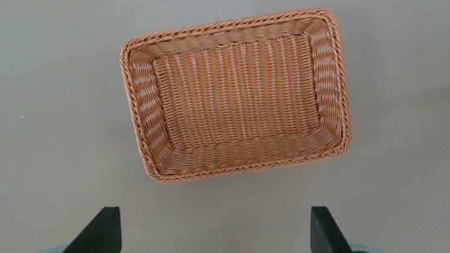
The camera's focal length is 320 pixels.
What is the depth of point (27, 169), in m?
0.582
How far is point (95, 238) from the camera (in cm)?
12.4
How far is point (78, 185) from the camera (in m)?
0.589
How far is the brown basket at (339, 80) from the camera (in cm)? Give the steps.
True size: about 34.2 cm
Edge pixels: (130, 112), (345, 80)
Size in the image = sqrt((345 - 130)^2 + (112 - 80)^2) = 217 px
Depth = focal length * true size / size in the image = 320 * 34.2 / 217 = 50.4 cm
